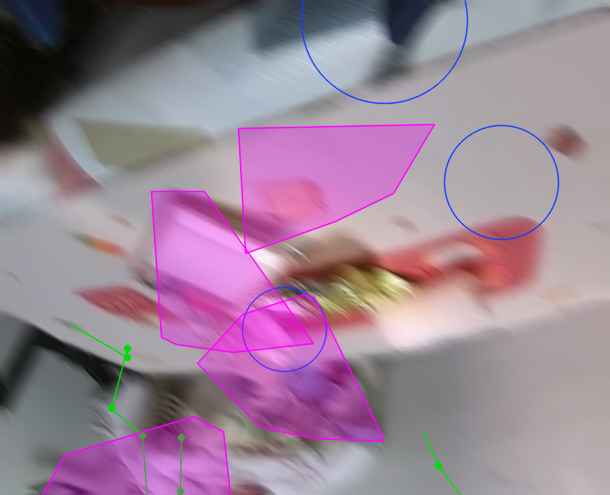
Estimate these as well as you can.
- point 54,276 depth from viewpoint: 427 mm
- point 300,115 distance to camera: 236 mm
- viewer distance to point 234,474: 1059 mm
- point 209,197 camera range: 299 mm
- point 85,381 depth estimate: 1453 mm
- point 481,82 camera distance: 215 mm
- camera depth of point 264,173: 278 mm
